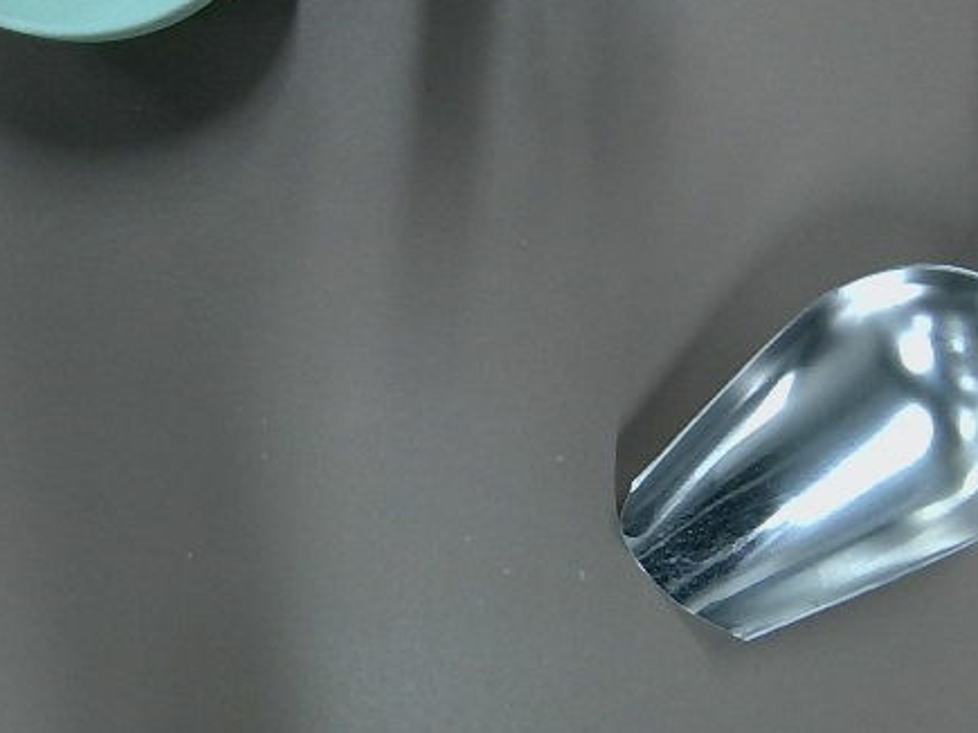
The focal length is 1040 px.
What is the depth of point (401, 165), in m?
0.363
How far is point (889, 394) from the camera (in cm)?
35.1
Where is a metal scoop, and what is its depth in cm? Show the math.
Pixel: (900, 421)
Edges: (842, 289), (962, 546)
Size in pixels = sqrt((962 - 842)^2 + (546 - 289)^2) = 284 px
Real size: about 9.8 cm
Distance from the camera = focal length * real size / size in pixels = 1040 * 9.8 / 284 = 35.9 cm
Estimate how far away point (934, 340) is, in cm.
34.6
